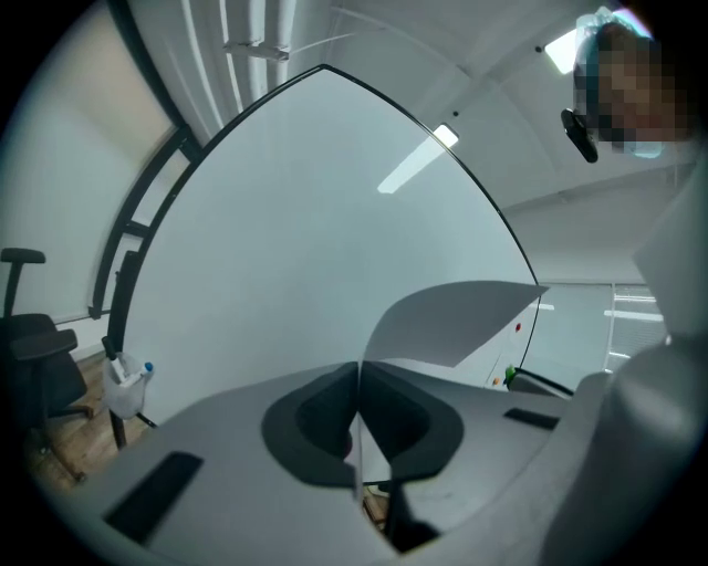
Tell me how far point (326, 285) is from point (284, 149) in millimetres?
234

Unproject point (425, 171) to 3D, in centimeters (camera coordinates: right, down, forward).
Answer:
(15.0, -23.9, 30.6)

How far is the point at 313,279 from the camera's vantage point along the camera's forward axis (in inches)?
9.30

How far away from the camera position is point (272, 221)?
217 mm

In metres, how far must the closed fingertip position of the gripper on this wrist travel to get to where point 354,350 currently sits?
0.158

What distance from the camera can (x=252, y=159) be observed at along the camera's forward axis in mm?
202

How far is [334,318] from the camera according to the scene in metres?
0.248

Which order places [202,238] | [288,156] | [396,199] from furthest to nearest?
[396,199] → [288,156] → [202,238]

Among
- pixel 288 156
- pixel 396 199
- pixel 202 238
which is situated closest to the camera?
pixel 202 238

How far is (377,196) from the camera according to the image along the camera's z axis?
269 millimetres

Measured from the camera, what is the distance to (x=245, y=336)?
206mm

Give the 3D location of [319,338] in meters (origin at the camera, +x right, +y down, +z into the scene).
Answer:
(-0.054, 0.085, 0.240)

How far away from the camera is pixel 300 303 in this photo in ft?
0.759

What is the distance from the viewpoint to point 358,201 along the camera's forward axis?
0.258m

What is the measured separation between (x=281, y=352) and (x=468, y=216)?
48.5 cm

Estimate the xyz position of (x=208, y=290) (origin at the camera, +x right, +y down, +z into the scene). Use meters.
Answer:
(-0.206, 0.011, 0.190)

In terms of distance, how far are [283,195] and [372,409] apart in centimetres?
27.3

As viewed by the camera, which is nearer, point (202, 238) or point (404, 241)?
point (202, 238)

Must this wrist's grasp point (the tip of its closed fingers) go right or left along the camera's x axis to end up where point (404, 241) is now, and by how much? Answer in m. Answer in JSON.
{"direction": "right", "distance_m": 0.079}

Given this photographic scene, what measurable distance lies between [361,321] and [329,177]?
0.780ft

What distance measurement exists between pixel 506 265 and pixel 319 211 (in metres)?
0.552

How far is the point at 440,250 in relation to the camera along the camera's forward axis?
0.316m

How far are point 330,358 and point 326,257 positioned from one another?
0.514 ft

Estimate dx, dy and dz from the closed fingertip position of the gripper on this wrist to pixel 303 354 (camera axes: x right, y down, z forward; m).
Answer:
(-0.085, 0.054, 0.122)

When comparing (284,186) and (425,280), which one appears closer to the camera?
(284,186)

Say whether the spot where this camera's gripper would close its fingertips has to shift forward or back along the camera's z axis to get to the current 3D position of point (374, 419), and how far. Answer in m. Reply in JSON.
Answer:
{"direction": "back", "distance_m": 0.026}
